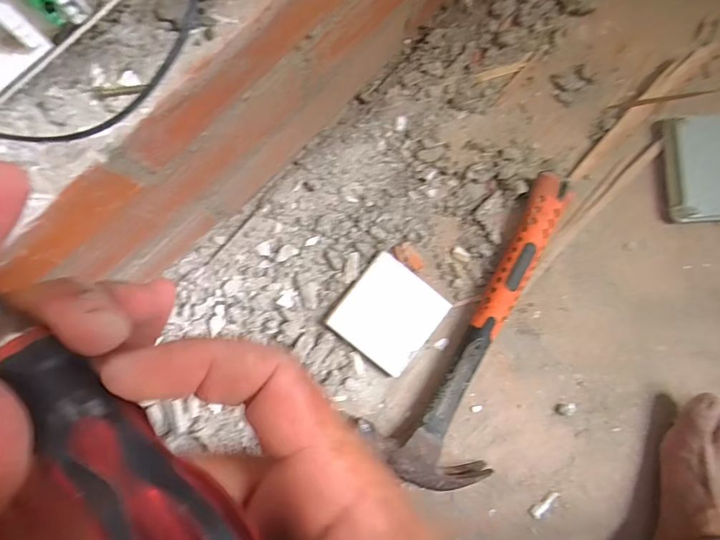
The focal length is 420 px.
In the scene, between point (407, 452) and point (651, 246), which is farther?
point (651, 246)

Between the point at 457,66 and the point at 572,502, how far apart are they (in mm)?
436

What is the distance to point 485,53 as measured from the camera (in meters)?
0.416

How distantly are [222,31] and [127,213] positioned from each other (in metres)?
0.128

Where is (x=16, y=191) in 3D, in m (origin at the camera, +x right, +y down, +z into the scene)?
(-0.102, -0.023, 0.125)

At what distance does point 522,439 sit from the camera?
40.0 centimetres

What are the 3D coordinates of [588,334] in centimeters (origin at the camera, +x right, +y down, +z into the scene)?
(22.2, 6.3, 40.8)

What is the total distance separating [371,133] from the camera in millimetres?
404

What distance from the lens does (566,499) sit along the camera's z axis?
15.79 inches

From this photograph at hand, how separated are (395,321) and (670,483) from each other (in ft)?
0.952

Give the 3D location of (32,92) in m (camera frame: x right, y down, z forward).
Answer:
(-0.143, -0.078, 0.183)

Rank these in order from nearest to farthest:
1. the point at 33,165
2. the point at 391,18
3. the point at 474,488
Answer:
the point at 33,165 < the point at 391,18 < the point at 474,488

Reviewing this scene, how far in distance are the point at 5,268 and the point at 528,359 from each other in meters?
0.399

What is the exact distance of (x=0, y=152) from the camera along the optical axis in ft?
0.600

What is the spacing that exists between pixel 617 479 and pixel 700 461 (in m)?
0.070

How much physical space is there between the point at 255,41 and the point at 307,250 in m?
0.203

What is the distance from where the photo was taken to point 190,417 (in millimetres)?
372

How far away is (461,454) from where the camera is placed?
1.312 ft

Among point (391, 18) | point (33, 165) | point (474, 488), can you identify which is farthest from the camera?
point (474, 488)

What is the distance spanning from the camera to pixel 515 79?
1.378 feet

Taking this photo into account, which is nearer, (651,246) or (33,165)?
(33,165)

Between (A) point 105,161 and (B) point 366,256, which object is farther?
(B) point 366,256

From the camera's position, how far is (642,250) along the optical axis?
41.4 cm
